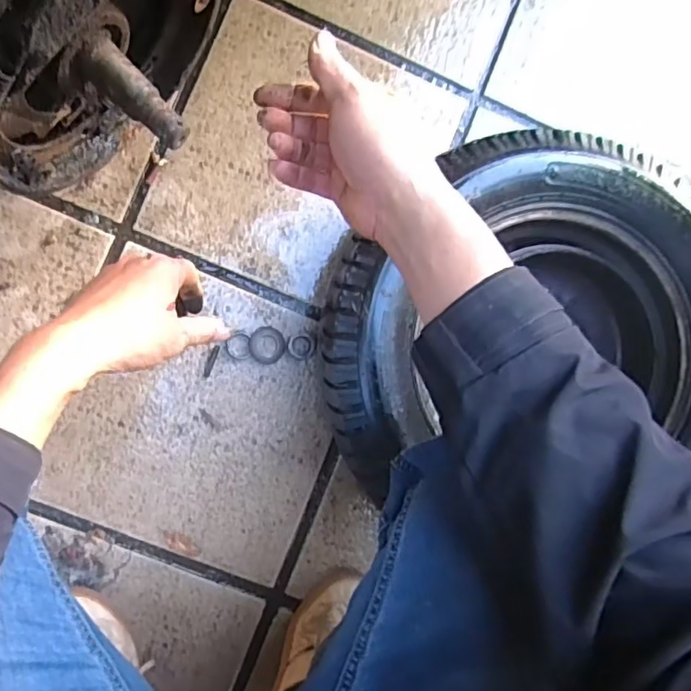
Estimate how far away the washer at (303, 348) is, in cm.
65.9
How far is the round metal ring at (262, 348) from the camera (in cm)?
65.7
